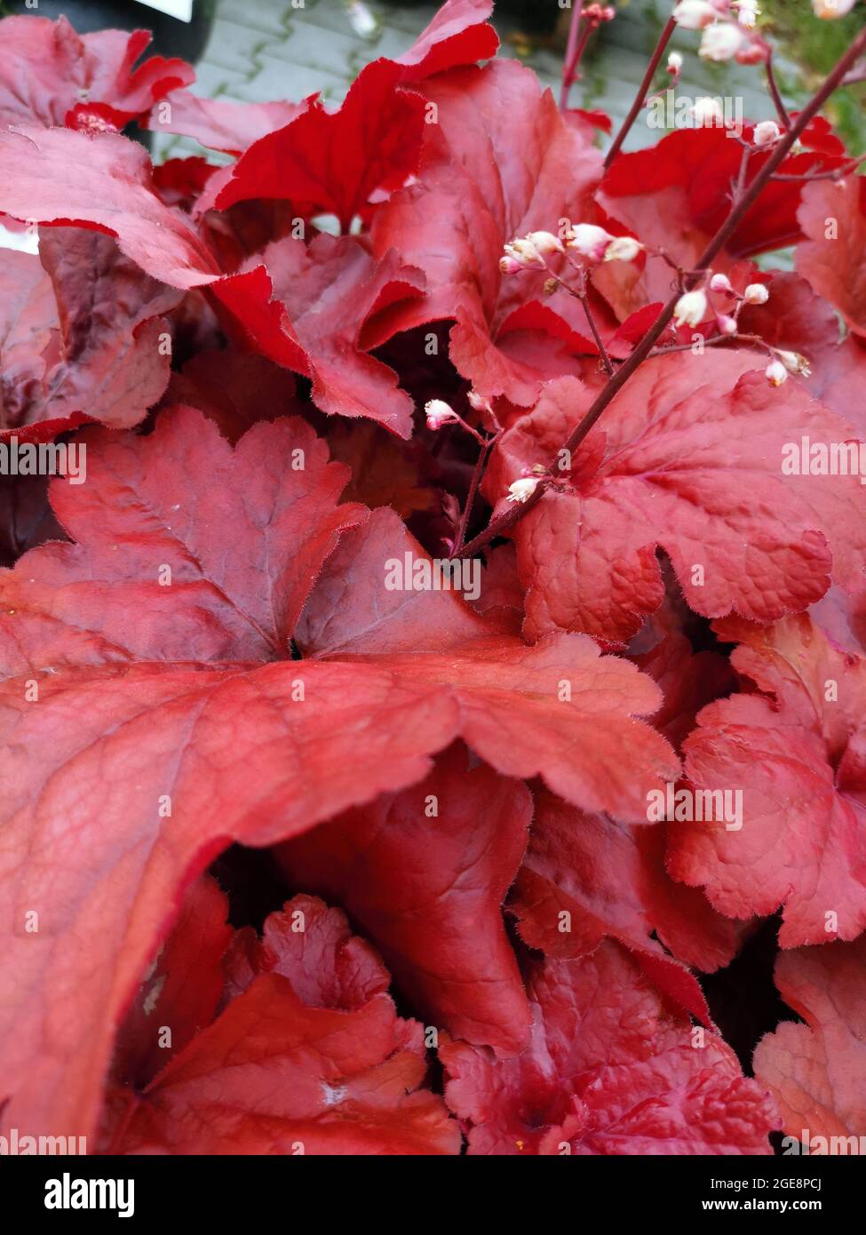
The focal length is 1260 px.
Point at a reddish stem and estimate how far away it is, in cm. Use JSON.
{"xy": [641, 91], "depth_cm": 26.9}
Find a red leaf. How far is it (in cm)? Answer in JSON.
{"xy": [495, 677], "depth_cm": 20.3}
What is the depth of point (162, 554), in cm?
22.8
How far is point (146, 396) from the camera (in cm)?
23.5
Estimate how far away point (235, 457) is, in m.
0.234
